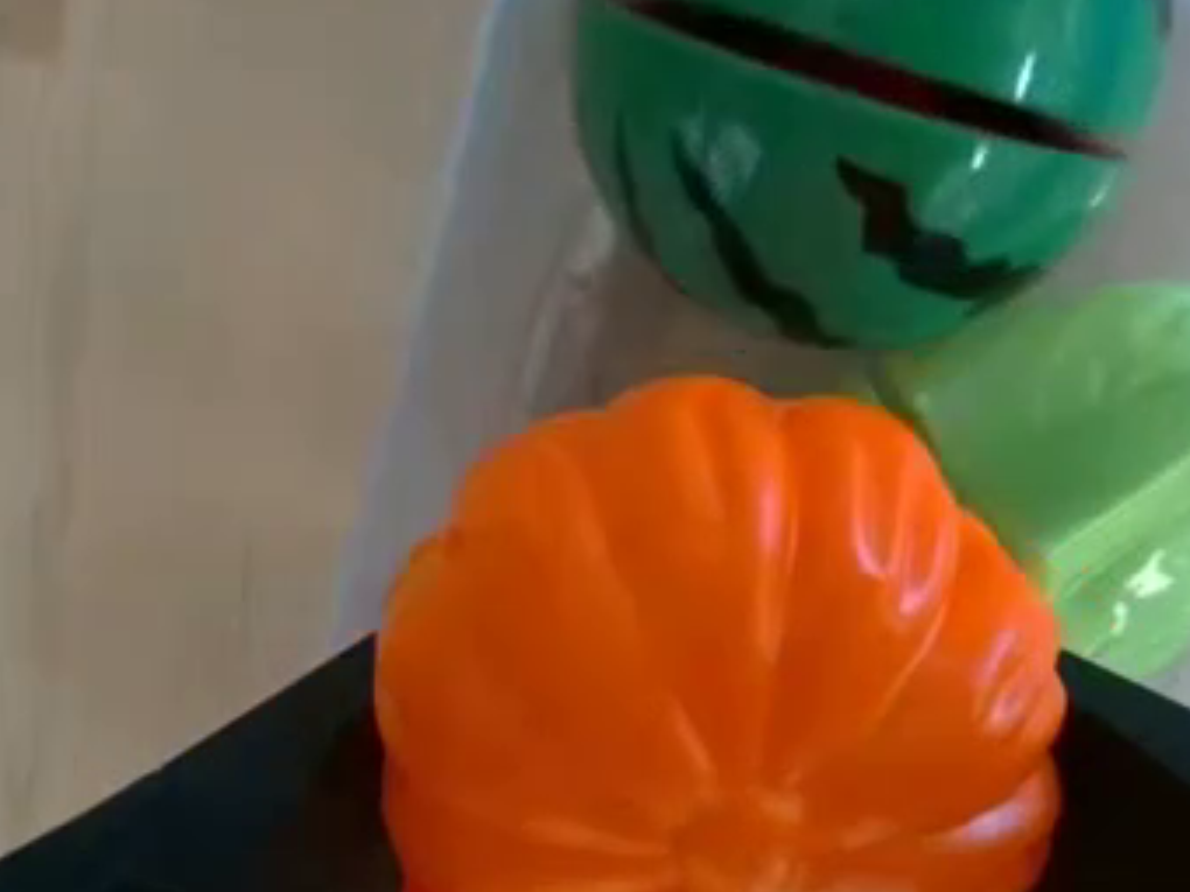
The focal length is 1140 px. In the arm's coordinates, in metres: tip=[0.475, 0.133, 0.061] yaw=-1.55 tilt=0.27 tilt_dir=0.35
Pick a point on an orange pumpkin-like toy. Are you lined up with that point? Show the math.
Orange pumpkin-like toy: at (708, 704)
Spot straight below the gripper: (706, 677)
Offset right in the image ≈ 0.000 m
Offset up in the image ≈ 0.007 m (measured in the arm's xy plane; from this camera angle, the point appears below the landing spot)
Image right, in the arm's axes = (cos(yaw), sin(yaw)) = (cos(-1.55), sin(-1.55)) = (0.021, -1.000)
Image up, in the arm's axes = (-sin(yaw), cos(yaw)) = (1.000, 0.021)
Move = offset right × image right + offset up × image up = 0.000 × (0.021, -1.000) + 0.007 × (1.000, 0.021) = (0.007, 0.000) m
New position = tip + move = (0.475, 0.133) + (0.007, 0.000) = (0.482, 0.133) m
Length of the move = √(0.007² + 0.000²) = 0.007 m
Lined up (within 0.02 m)? 0.007 < 0.02, so yes
